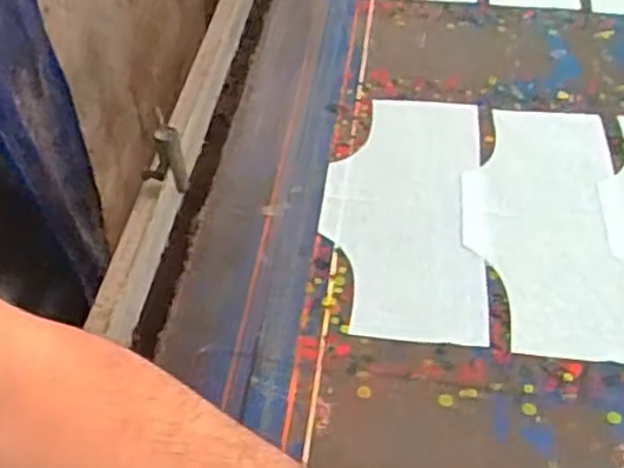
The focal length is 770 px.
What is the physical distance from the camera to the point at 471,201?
68.1cm

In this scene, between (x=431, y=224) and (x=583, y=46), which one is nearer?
(x=431, y=224)

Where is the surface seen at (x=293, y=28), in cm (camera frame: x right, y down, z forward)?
(-2.1, -23.2, 86.9)

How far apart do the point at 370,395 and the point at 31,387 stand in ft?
0.875

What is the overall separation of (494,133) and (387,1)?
0.279 meters

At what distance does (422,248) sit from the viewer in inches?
25.22

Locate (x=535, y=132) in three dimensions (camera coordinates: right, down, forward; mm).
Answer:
(224, -102, 769)

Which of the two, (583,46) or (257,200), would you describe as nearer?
(257,200)

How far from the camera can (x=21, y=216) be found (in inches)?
44.33

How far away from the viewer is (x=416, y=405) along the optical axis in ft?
1.765

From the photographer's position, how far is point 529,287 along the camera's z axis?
619mm

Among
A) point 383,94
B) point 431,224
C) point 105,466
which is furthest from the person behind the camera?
point 383,94

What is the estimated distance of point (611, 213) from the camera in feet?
2.200

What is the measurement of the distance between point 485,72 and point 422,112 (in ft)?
0.335

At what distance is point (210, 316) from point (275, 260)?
74 millimetres

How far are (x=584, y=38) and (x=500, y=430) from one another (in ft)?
1.819

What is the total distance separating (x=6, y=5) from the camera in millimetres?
1100

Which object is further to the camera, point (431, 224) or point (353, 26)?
point (353, 26)

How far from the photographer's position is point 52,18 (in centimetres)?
148.0

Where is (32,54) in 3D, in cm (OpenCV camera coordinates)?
(-42.7, -27.4, 117.3)

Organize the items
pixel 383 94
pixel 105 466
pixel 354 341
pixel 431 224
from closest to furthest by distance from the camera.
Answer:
pixel 105 466 < pixel 354 341 < pixel 431 224 < pixel 383 94

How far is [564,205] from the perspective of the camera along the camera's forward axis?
679mm

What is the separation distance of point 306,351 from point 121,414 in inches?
8.69
